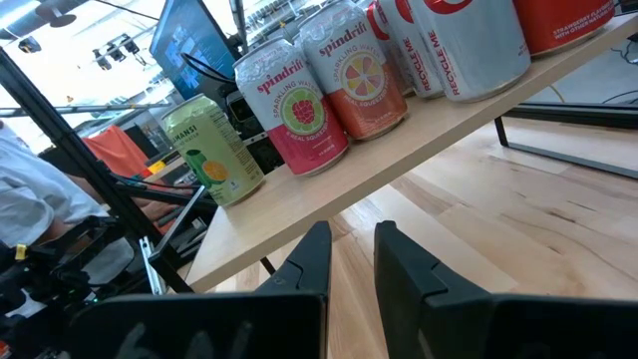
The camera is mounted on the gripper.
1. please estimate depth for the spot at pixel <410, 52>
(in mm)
295
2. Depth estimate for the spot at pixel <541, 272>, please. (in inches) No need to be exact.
10
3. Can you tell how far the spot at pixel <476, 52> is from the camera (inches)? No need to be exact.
10
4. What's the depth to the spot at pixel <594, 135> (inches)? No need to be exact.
15
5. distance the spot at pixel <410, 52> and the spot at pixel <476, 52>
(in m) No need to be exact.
0.06
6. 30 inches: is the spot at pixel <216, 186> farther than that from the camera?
no
